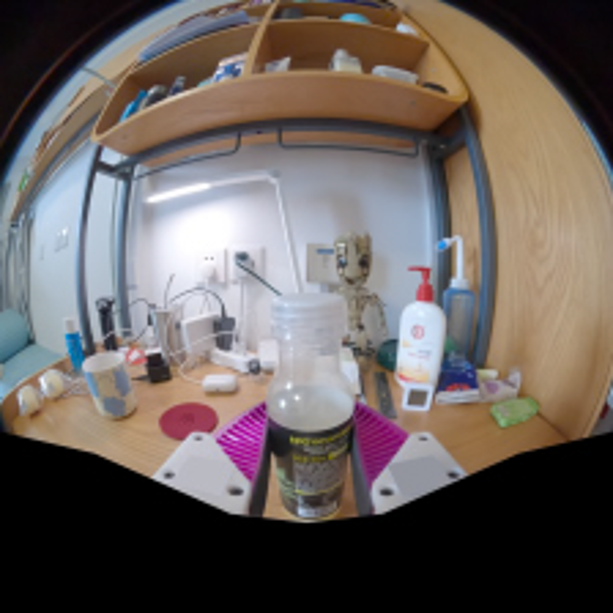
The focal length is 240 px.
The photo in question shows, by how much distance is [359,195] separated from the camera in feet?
1.751

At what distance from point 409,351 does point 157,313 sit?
1.570 feet

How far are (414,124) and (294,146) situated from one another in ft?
0.901

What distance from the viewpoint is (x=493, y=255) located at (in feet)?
1.091

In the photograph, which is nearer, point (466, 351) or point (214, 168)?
point (466, 351)

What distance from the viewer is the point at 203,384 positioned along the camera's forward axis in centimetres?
35.8

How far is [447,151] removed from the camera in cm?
40.1

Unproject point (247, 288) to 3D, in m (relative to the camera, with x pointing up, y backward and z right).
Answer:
(0.040, -0.562, -0.145)

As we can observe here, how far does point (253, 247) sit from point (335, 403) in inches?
19.75

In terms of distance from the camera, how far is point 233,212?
537 millimetres

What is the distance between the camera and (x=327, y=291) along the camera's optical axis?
560 mm

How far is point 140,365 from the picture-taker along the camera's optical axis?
0.433m

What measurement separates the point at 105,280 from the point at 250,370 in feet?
2.004

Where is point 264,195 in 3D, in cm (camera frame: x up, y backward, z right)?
(26.5, -53.1, -10.6)

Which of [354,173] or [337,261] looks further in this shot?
[354,173]

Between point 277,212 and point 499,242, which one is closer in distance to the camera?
point 499,242

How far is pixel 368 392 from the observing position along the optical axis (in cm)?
36.4
